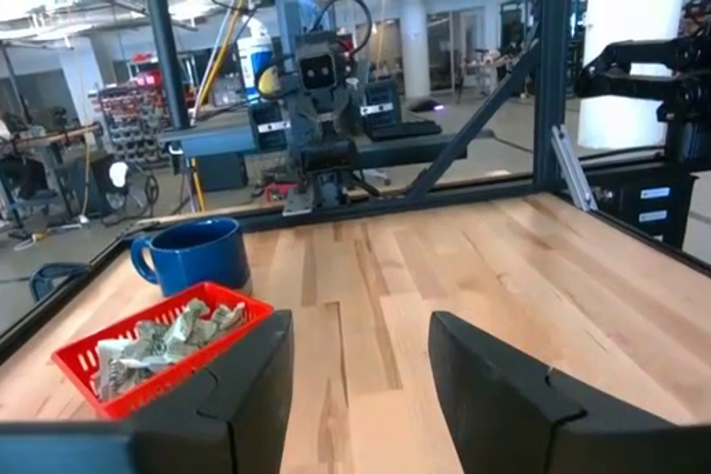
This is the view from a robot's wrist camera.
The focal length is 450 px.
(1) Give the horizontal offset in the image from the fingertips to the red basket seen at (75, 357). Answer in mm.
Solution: left: 227 millimeters
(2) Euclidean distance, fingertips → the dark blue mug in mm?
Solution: 393 millimeters
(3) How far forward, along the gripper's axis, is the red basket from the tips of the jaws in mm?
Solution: 236 millimeters
